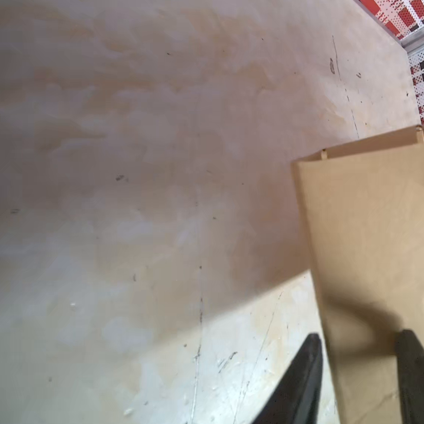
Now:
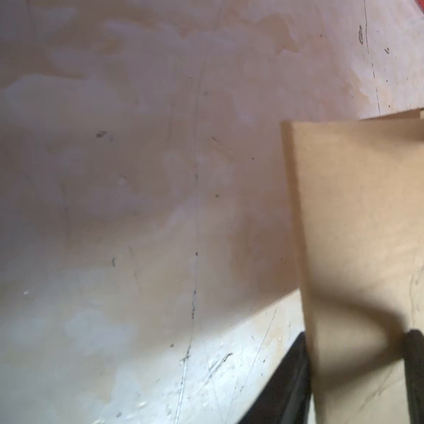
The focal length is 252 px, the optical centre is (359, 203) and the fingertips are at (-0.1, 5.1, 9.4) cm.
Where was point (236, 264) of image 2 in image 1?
[235, 274]
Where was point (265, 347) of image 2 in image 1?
[266, 346]
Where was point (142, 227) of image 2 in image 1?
[155, 248]
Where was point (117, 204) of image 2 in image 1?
[135, 231]
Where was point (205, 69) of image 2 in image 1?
[197, 116]
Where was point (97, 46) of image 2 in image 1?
[113, 111]
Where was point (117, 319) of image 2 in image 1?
[140, 324]
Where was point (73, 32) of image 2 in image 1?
[96, 103]
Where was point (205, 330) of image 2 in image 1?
[212, 332]
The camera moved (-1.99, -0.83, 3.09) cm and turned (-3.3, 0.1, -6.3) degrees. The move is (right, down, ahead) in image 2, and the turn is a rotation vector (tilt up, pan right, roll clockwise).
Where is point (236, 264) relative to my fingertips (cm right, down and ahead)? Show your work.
Match in image 1: (235, 274)
Lens distortion: small
Without the rotation = (235, 274) rotated by (3.3, -0.1, 6.3) degrees = (230, 245)
Disparity in y = 245 - 264 = -19 px
Pixels from centre = 245 - 203 = 42 px
Depth = (focal length * move down - pixels from centre * move ahead) / disparity = (252 * (-0.83) - 42 * 3.09) / (-19) = (-209.16 - 129.78) / (-19) = -338.94 / (-19) = 17.8 cm
Right of the camera ~ -8.8 cm
Down from the camera ~ 4.1 cm
Offset = (right, down, depth) - fingertips = (-8.8, 4.1, 17.8) - (-0.1, 5.1, 9.4) = (-8.7, -1.0, 8.4) cm
Would closing now pinch that exact spot? no
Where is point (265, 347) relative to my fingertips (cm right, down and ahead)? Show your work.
Match in image 1: (266, 346)
Lens distortion: small
Without the rotation = (266, 346) rotated by (3.3, -0.1, 6.3) degrees = (254, 317)
Disparity in y = 317 - 347 = -30 px
Pixels from centre = 317 - 203 = 114 px
Depth = (focal length * move down - pixels from centre * move ahead) / disparity = (252 * (-0.83) - 114 * 3.09) / (-30) = (-209.16 - 352.26) / (-30) = -561.42 / (-30) = 18.7 cm
Right of the camera ~ -7.0 cm
Down from the camera ~ 10.0 cm
Offset = (right, down, depth) - fingertips = (-7.0, 10.0, 18.7) - (-0.1, 5.1, 9.4) = (-6.9, 4.9, 9.3) cm
Would closing now pinch that exact spot? no
